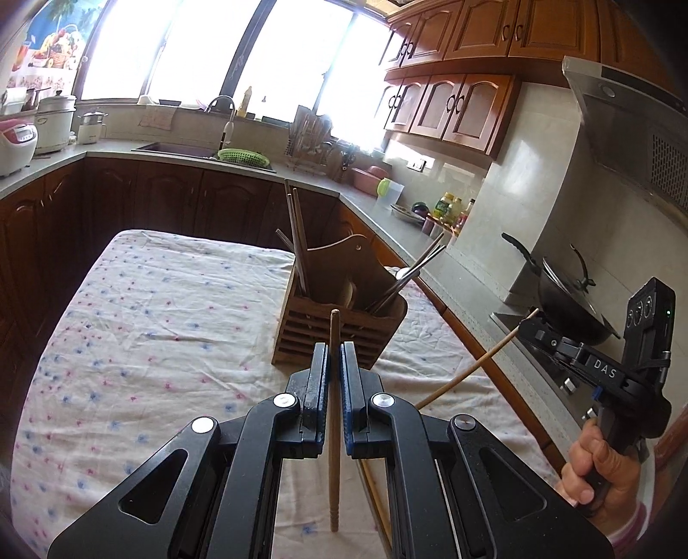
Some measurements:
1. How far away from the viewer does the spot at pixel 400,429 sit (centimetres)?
around 6 centimetres
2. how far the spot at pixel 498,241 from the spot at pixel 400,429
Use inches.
around 39 inches
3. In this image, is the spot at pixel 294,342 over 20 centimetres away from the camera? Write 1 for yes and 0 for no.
1
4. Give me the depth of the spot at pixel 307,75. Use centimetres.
around 150 centimetres
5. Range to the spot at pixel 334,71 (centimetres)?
around 153 centimetres
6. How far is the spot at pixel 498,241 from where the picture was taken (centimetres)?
around 82 centimetres
